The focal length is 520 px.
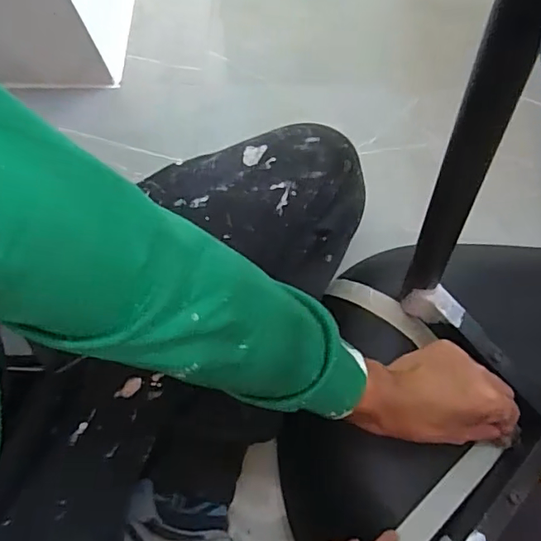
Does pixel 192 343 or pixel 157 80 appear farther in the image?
pixel 157 80

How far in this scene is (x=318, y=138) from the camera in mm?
528

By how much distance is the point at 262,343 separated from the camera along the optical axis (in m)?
0.331

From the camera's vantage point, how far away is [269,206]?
0.510 metres

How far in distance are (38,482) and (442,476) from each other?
1.129 ft

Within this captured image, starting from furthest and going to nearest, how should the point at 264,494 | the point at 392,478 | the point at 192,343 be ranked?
the point at 264,494 → the point at 392,478 → the point at 192,343

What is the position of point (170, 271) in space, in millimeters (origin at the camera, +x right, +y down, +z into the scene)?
(-51, 0, 274)

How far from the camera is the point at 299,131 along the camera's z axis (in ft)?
1.747

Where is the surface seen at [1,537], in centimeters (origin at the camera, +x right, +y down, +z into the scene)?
(-19.9, 19.7, 41.2)

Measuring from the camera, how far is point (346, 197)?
0.532m

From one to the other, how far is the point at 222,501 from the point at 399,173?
457 mm

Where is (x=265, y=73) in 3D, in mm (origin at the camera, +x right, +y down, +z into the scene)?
(-7, -291, 743)

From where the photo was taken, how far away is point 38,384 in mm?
438

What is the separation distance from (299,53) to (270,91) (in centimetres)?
7.8

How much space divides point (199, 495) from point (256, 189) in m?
0.302

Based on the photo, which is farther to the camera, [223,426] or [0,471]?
[223,426]

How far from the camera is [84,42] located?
25.57 inches

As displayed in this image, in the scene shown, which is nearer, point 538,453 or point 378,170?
point 538,453

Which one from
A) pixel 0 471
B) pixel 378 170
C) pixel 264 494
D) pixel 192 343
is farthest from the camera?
pixel 378 170

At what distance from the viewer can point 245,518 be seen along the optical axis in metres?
0.551

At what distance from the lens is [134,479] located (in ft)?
1.457

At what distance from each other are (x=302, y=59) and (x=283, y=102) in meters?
0.082

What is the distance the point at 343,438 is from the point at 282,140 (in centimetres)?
30.4
